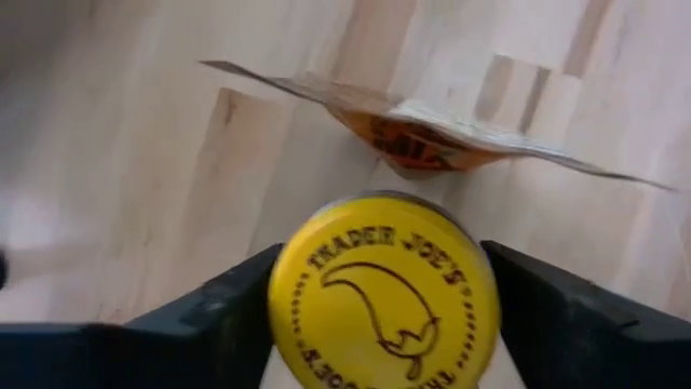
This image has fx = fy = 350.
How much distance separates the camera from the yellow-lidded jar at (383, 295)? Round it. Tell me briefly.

It's 0.07 m away.

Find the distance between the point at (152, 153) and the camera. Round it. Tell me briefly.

0.20 m, roughly.

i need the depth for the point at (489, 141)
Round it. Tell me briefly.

It's about 0.17 m away.

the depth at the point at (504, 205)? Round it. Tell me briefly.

About 0.17 m from the camera.

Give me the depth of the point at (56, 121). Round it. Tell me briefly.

0.20 m or so.

